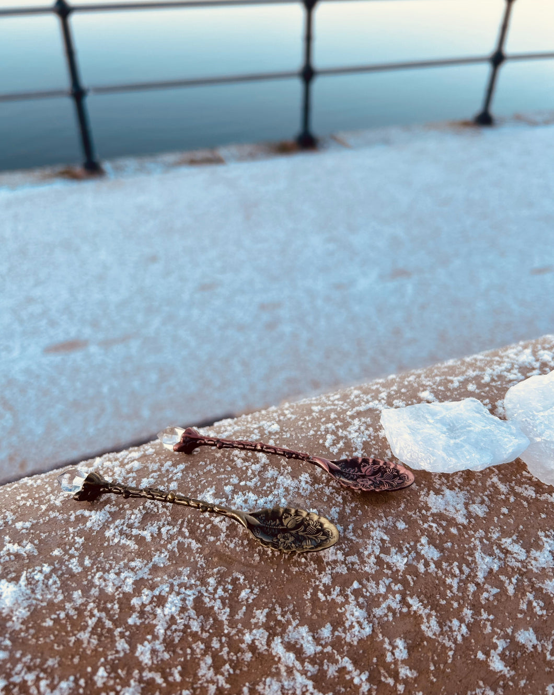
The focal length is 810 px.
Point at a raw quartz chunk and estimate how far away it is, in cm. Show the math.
Location: (450, 435)
Edges: (385, 430), (528, 443)
Apparent size = √((528 - 385)² + (443 - 430)²) = 144 px
Real size ≈ 5.9 cm
Depth = focal length · real size / apparent size = 810 · 5.9 / 144 = 33.2 cm
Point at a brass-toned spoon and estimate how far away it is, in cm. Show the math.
Location: (255, 523)
Edges: (57, 477), (336, 539)
Apparent size = √((336 - 57)² + (539 - 477)²) = 286 px
Real size ≈ 10.9 cm
Depth = focal length · real size / apparent size = 810 · 10.9 / 286 = 30.9 cm
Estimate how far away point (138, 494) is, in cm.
31.8
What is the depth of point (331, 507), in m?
0.318
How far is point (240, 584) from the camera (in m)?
0.292
